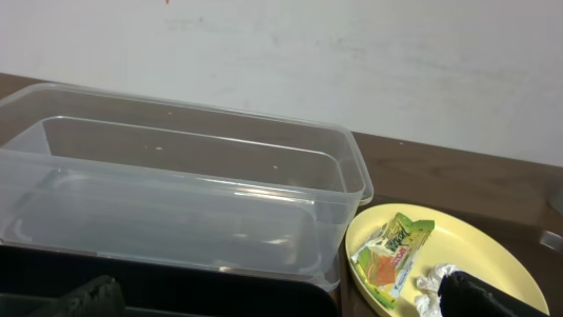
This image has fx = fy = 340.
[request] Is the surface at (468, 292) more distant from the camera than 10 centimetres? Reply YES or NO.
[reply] NO
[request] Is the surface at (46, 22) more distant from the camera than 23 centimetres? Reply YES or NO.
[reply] YES
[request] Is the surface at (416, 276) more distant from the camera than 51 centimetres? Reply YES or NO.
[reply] NO
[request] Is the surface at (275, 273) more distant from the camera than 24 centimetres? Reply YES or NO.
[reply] YES
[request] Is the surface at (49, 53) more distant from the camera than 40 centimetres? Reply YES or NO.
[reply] YES
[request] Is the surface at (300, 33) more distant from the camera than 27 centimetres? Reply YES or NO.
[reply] YES
